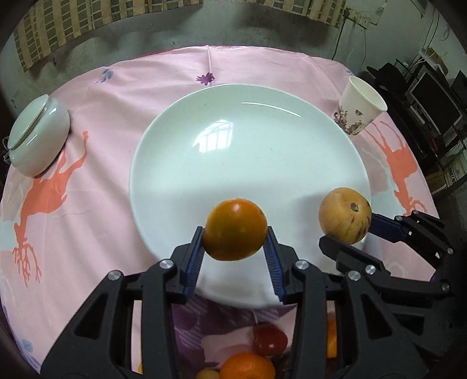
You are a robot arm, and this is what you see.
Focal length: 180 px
If arms enter from the left and right edges of the photo and the nearer arm always does the grasp, should the right arm take the paper cup?
Answer: yes
Suppose we store range-from-camera for the paper cup and the orange tomato located at 235,231. Which gets the maximum of the two ranges, the orange tomato located at 235,231 or the paper cup?
Answer: the paper cup
If the tan speckled fruit located at 344,211 is pushed straight away from the orange tomato located at 235,231, which way does the tan speckled fruit located at 344,211 slide in the image, right or left?
Answer: right
To push the paper cup away from the dark red tomato located at 263,336, should I put my hand on the left or right side of the paper cup, as seen from the camera?
Answer: left
If a box is put right beside the orange tomato located at 235,231 on its left-hand side in the picture, is it horizontally closer to the tan speckled fruit located at 344,211 than the orange tomato located at 235,231 is?
Answer: no
Assuming the orange tomato located at 235,231 and the paper cup were identical in real size, which would cover fewer pixels, the paper cup or the orange tomato located at 235,231?
Answer: the paper cup
